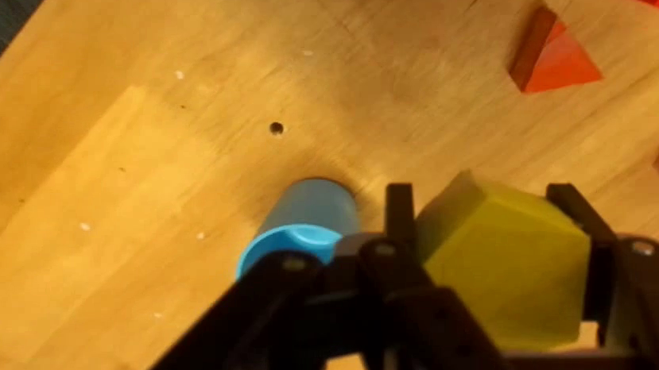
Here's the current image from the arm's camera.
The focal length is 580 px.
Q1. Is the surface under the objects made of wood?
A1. Yes, it looks like wood.

Q2. Depth check: is point (141, 214) in front of point (505, 255) from the camera's point of view? (Y/N)
A2. N

Q3. Less than 60 mm between the lens and the yellow faceted block seen at (520, 266)? (Y/N)
A3. N

Q4. How far off is point (69, 123) from the yellow faceted block seen at (520, 266)?
A4. ~352 mm

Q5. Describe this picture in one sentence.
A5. A black gripper holds a yellow faceted block above a wooden surface, with a blue cup and a red triangular block nearby.

Q6. Tell me the distance from the viewpoint to point (1, 83).
A6. ~396 mm

